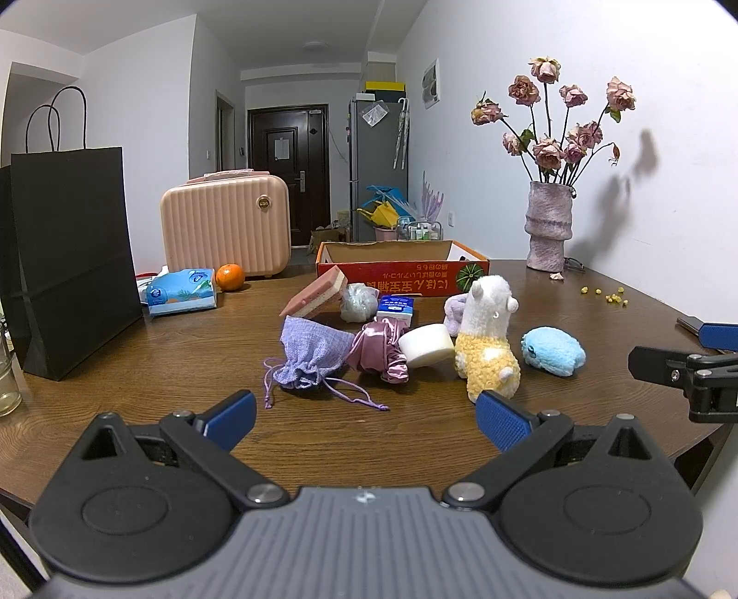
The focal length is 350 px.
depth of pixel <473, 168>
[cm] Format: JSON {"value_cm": 175.3}
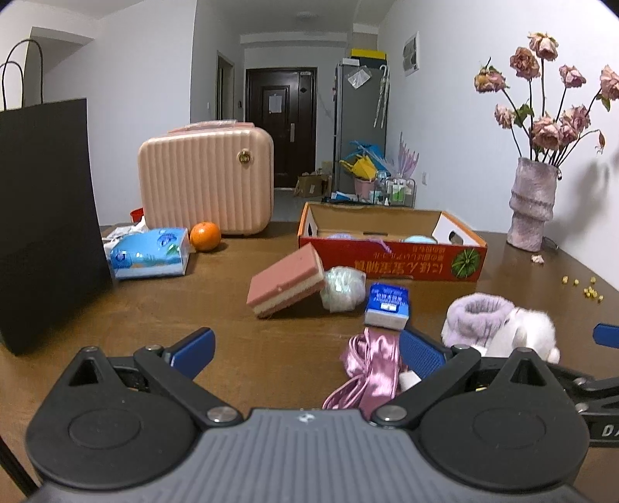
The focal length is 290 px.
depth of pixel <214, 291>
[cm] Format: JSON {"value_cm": 42.7}
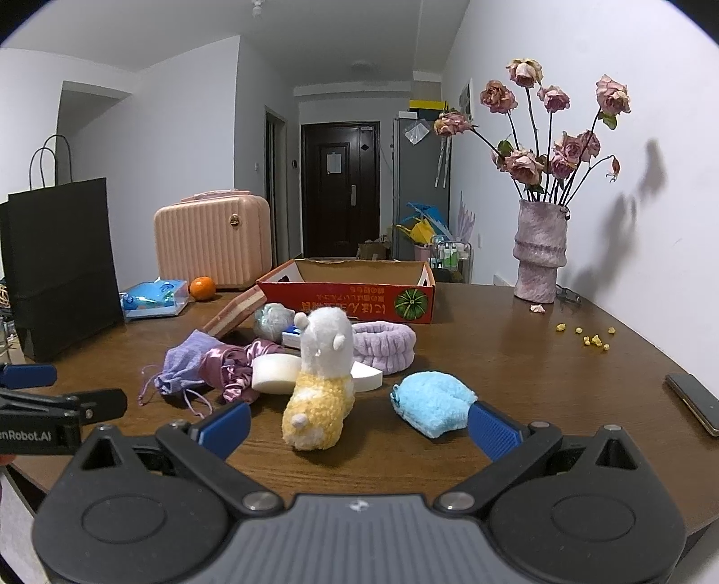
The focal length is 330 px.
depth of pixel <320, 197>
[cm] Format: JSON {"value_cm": 483.8}
